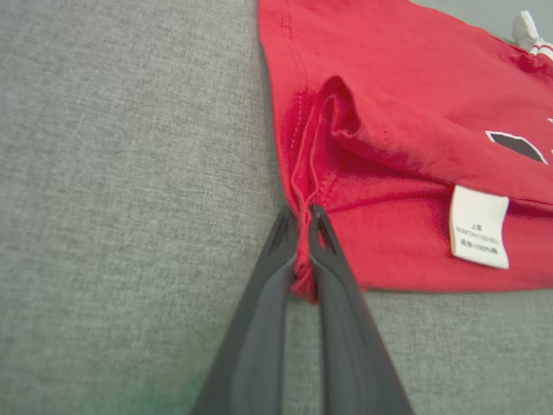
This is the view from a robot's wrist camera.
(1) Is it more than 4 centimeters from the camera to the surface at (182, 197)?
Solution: yes
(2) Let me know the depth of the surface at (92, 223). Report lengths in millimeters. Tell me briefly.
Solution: The range from the camera to the surface at (92, 223) is 86 millimeters.
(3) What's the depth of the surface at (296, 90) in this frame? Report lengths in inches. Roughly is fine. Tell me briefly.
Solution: In this image, the depth of the surface at (296, 90) is roughly 5 inches.
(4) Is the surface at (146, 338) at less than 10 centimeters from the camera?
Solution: yes
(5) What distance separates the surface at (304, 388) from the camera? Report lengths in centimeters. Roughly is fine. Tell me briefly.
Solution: The surface at (304, 388) lies at roughly 9 centimeters from the camera.
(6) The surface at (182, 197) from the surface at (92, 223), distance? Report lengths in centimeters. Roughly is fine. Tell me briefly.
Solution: The surface at (182, 197) and the surface at (92, 223) are 3 centimeters apart.
